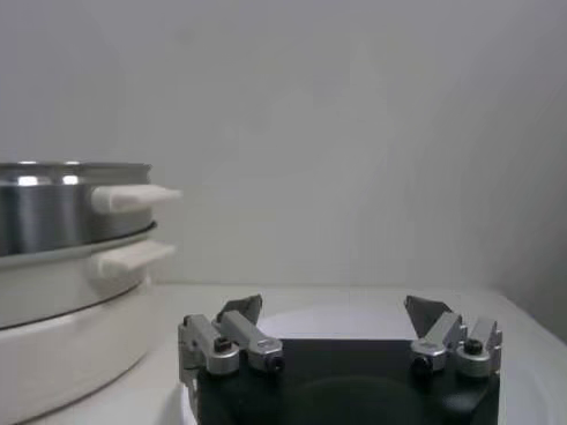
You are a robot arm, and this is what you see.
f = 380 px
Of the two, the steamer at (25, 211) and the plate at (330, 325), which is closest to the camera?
steamer

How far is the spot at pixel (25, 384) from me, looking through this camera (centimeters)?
33.0

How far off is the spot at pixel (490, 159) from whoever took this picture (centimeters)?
60.9

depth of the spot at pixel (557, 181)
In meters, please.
0.594

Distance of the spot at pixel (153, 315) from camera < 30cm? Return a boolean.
False

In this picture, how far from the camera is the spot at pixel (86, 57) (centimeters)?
71.3

